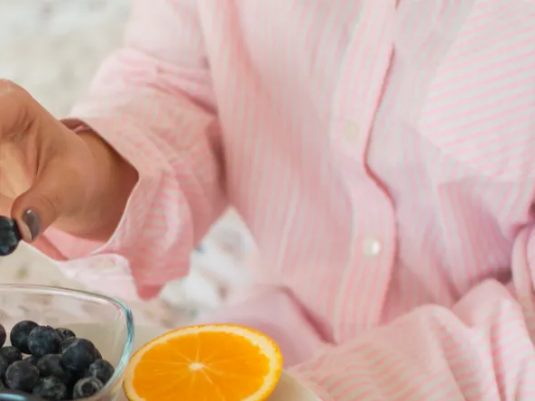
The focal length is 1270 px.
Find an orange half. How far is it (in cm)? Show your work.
Pixel: (202, 377)
Opposite edges: (124, 390), (282, 364)
Size in the image = √((282 − 124)² + (390 − 364)²) = 160 px
Actual size ≈ 7.8 cm
Depth = focal length × actual size / size in the image = 1270 × 7.8 / 160 = 61.9 cm
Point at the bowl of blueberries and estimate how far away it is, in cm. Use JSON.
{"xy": [29, 347], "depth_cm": 60.4}
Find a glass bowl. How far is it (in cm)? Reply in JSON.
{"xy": [44, 312], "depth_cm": 64.7}
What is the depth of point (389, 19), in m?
0.728
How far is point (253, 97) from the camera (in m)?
0.804
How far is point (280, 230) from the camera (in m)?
0.831
